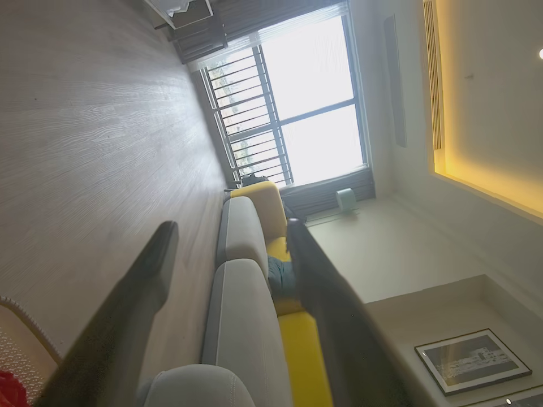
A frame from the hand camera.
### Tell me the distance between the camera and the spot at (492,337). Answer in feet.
7.4 feet

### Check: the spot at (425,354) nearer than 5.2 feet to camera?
no

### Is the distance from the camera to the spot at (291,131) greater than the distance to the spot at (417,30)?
yes

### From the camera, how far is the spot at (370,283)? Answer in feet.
8.9 feet

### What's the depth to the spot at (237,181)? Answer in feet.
11.6 feet

